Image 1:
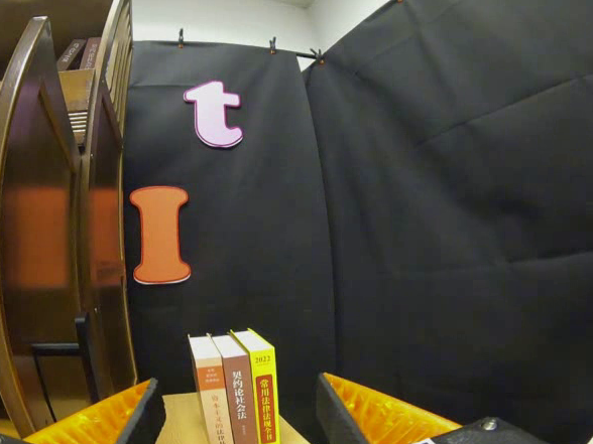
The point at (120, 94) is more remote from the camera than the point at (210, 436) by 23 centimeters.
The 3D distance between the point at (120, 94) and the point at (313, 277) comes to 83 centimeters.
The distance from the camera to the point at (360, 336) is 96 centimeters.
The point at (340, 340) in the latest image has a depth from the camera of 103 centimeters.
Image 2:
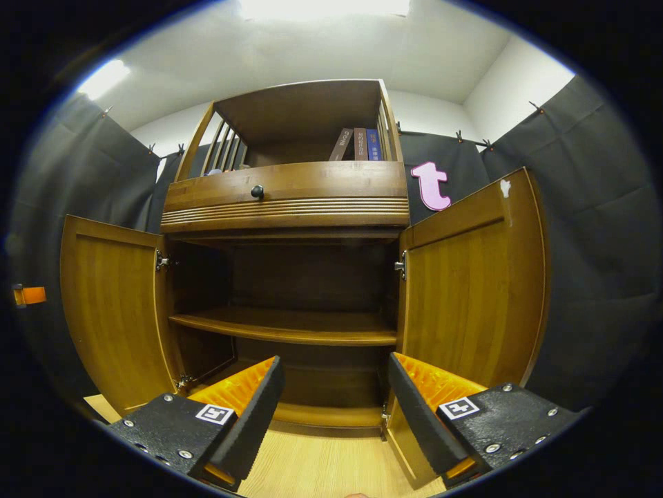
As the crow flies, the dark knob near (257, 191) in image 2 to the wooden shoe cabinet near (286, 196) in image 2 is 6 centimeters.
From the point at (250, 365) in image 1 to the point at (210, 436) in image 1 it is 17 centimeters.
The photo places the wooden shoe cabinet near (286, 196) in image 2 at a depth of 41 centimeters.
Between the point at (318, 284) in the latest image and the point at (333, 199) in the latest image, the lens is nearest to the point at (333, 199) in the latest image.
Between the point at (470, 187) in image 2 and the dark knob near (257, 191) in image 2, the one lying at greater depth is the point at (470, 187) in image 2.
